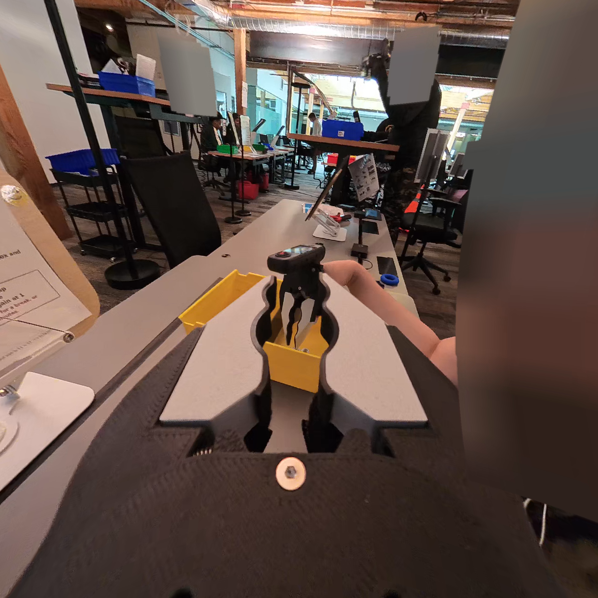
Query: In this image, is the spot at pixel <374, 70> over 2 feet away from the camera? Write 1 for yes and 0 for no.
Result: 1
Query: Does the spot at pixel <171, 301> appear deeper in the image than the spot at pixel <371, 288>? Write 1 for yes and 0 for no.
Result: 1
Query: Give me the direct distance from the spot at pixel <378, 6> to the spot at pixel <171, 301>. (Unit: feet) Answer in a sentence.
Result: The actual distance between the spot at pixel <378, 6> and the spot at pixel <171, 301> is close to 20.6 feet.
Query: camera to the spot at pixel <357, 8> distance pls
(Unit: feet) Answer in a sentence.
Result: The distance from the camera to the spot at pixel <357, 8> is 14.0 feet.
